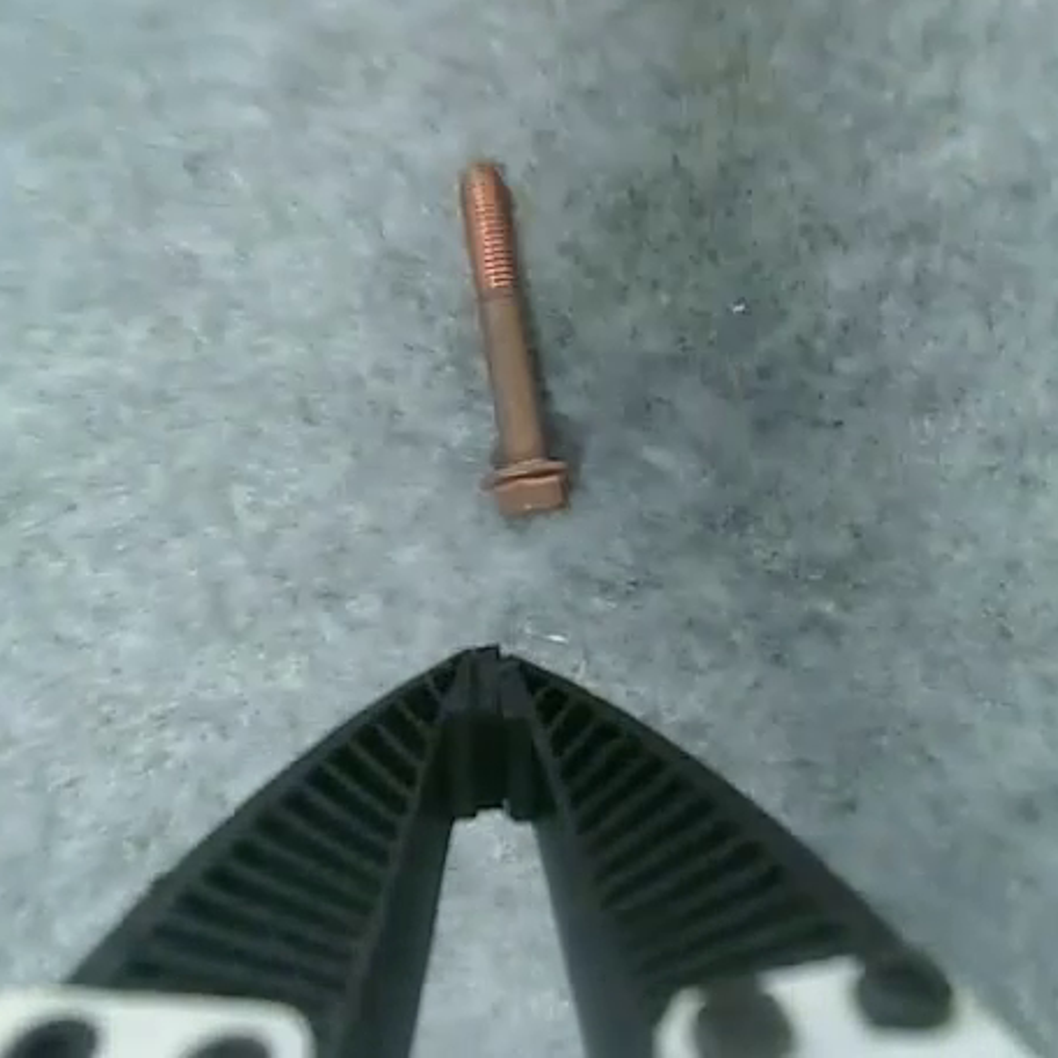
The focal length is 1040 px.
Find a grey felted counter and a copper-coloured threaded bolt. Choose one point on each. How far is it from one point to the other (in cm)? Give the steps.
Grey felted counter: at (987, 291), depth ~ 22.0 cm
Copper-coloured threaded bolt: at (511, 337), depth ~ 21.8 cm
Gap across the image ~ 10.0 cm
Depth gap = 22.0 - 21.8 = 0.2 cm
Distance = sqrt(gap across the image**2 + depth gap**2) = sqrt(10.0**2 + 0.2**2) = 10.0 cm
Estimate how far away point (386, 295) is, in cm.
23.0
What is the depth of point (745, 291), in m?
0.224
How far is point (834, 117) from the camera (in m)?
0.224
